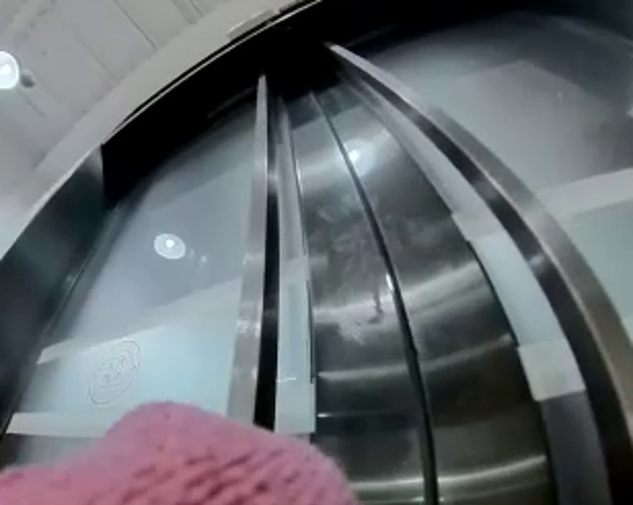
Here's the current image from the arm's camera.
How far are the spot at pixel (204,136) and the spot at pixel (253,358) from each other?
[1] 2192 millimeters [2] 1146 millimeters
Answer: [2] 1146 millimeters
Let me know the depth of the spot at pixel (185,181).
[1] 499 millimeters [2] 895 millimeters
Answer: [2] 895 millimeters
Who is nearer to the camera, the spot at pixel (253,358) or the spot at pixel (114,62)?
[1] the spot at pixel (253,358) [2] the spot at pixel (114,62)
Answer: [1] the spot at pixel (253,358)
